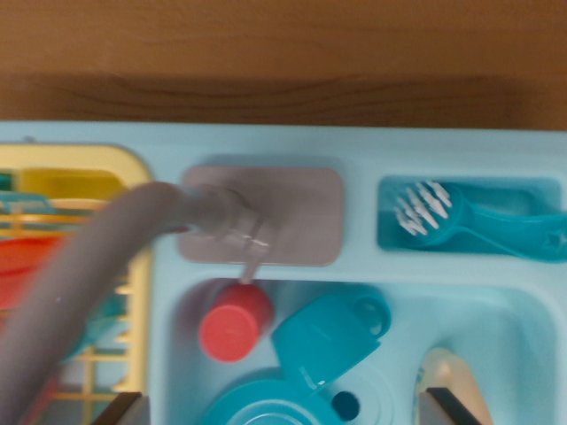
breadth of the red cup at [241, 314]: 0.031 metres
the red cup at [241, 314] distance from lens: 0.289 metres
